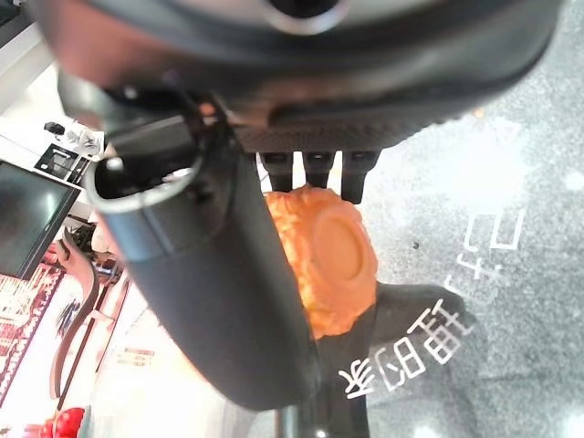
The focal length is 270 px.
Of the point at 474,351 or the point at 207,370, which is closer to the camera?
the point at 207,370

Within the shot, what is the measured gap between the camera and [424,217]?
0.579 ft

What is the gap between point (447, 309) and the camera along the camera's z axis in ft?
0.46

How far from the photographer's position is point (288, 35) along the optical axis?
0.04 meters

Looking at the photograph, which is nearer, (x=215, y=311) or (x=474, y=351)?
(x=215, y=311)

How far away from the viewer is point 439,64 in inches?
1.83

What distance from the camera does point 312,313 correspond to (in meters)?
0.10

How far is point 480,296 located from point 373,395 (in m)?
0.08

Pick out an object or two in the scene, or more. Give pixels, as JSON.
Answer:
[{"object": "glass table", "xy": [511, 182]}]

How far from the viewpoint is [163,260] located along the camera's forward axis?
52mm

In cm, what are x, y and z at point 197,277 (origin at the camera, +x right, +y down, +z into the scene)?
(-1.9, 1.0, 5.6)

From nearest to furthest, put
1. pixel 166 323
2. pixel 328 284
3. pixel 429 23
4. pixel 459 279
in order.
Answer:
pixel 429 23 < pixel 166 323 < pixel 328 284 < pixel 459 279

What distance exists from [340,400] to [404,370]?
4.3cm

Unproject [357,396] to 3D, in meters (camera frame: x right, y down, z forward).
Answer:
(0.040, 0.101, 0.162)

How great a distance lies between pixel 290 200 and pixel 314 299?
0.145ft

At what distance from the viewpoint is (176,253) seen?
0.170 feet

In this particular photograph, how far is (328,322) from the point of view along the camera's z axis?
10.6cm

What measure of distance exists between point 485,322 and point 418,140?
0.446 feet
